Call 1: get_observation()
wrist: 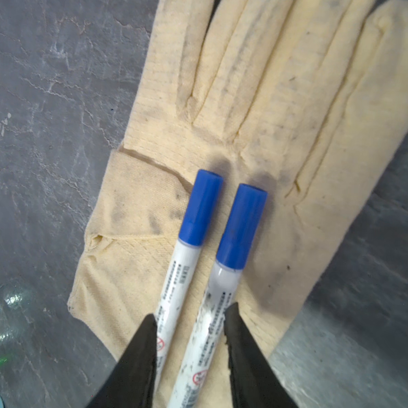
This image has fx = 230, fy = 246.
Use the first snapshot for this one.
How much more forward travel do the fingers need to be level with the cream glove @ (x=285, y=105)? 39 millimeters
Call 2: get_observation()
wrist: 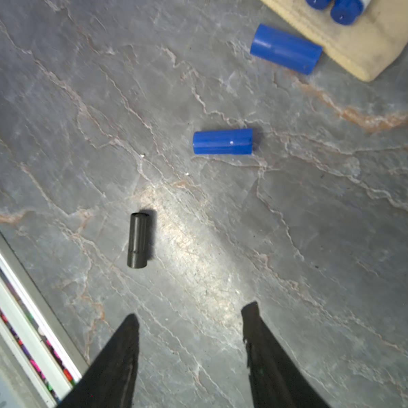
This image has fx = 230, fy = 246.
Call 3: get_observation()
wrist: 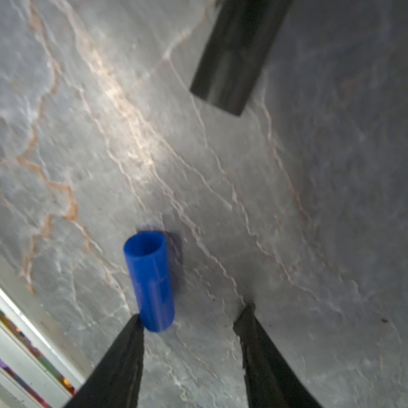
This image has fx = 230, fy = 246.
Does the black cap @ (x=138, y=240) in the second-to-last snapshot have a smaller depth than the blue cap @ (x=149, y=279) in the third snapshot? nope
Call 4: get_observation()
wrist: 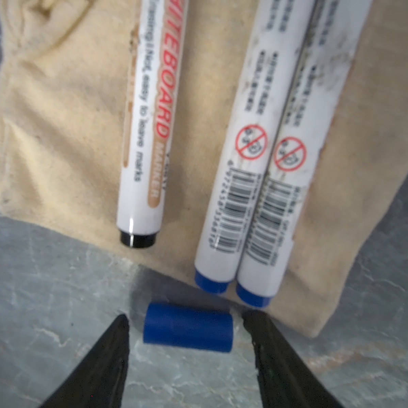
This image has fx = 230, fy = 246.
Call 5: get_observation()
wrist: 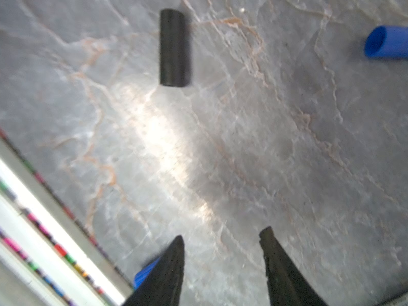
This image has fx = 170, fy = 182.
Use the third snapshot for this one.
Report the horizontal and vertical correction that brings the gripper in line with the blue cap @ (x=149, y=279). 13 millimeters to the left; 30 millimeters up
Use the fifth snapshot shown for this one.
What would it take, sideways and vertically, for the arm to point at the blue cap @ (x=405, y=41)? 96 millimeters to the right; 94 millimeters up
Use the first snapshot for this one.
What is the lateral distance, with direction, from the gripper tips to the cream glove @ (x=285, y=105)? 40 millimeters to the right
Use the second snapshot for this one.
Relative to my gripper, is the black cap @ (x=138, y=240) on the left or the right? left
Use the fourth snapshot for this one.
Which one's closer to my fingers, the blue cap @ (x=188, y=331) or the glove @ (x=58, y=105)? the blue cap
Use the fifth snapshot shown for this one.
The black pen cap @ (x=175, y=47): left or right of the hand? left
